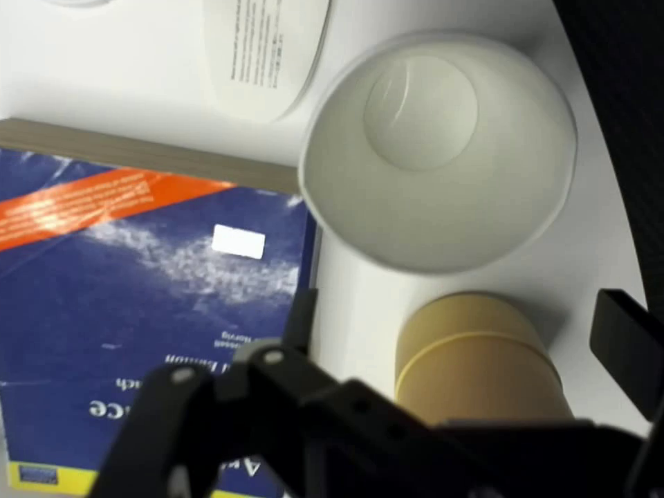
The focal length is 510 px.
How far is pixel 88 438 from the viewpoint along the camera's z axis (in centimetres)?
33.1

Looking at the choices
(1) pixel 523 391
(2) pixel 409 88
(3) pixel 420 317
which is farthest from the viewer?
(3) pixel 420 317

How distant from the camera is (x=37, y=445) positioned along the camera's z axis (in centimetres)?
33.6

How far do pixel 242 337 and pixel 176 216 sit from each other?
7.8cm

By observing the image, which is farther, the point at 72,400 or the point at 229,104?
the point at 72,400

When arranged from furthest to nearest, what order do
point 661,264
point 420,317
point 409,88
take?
point 661,264
point 420,317
point 409,88

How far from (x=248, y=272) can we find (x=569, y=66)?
200 millimetres

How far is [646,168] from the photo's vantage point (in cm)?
99.0

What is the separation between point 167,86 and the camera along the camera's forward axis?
282 millimetres

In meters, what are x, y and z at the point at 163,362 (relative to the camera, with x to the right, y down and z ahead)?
(-0.098, 0.067, 0.303)

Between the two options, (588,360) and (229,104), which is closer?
(229,104)

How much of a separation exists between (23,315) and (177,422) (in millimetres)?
248

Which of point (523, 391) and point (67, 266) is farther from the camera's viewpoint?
point (67, 266)

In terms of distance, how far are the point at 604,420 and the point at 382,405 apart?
0.33m

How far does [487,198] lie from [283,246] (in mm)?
107

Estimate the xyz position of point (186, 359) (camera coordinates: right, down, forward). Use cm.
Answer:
(-8.5, 6.5, 30.2)

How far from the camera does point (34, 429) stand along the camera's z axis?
0.33m

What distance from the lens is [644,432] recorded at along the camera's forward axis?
0.34m

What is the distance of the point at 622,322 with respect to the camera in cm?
13.6

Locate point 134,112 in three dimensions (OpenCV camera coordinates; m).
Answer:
(-0.110, -0.076, 0.291)

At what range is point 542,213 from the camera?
20.7 centimetres

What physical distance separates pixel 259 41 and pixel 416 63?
0.08 meters

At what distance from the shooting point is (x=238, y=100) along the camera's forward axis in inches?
11.03
